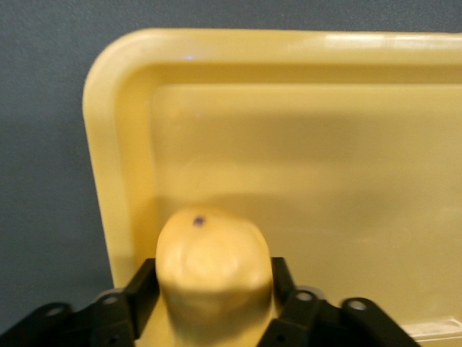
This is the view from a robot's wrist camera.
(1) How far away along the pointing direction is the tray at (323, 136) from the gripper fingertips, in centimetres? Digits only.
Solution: 1.3
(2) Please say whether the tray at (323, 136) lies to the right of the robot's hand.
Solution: Yes
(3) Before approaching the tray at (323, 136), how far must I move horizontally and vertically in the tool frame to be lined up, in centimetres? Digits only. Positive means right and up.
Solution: 6.5, 8.5
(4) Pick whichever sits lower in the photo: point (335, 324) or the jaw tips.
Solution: Point (335, 324)
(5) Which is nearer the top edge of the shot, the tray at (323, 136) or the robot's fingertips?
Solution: The tray at (323, 136)
